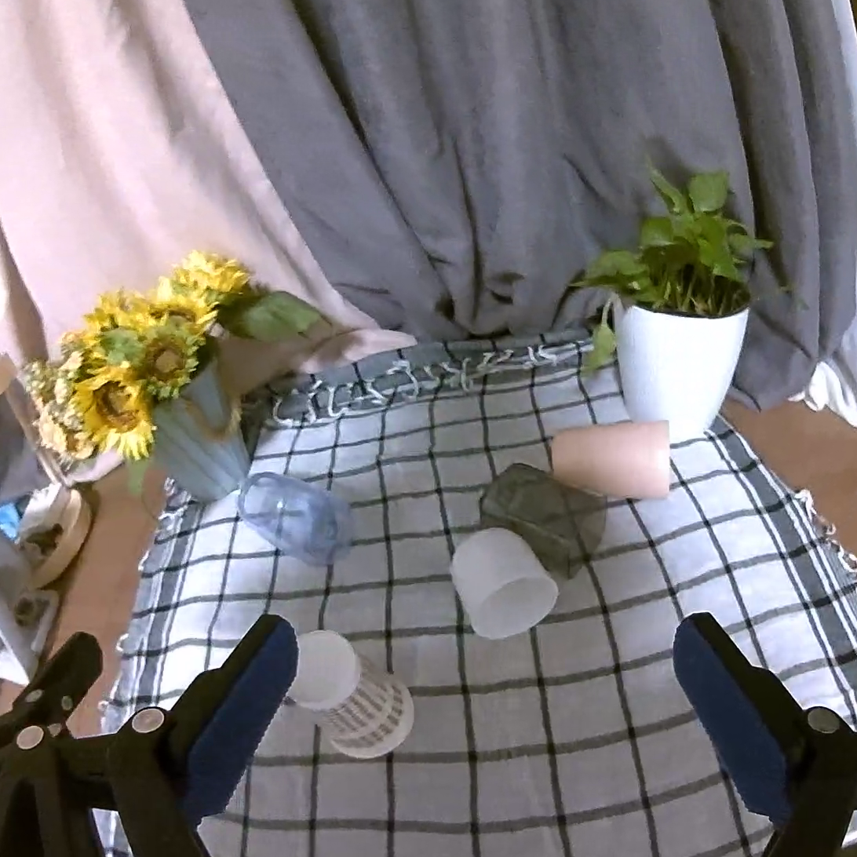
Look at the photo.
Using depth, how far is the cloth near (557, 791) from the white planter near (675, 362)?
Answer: ~36.5 cm
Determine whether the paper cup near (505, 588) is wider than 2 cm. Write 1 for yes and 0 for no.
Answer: 1
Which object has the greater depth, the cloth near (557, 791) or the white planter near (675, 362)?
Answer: It would be the white planter.
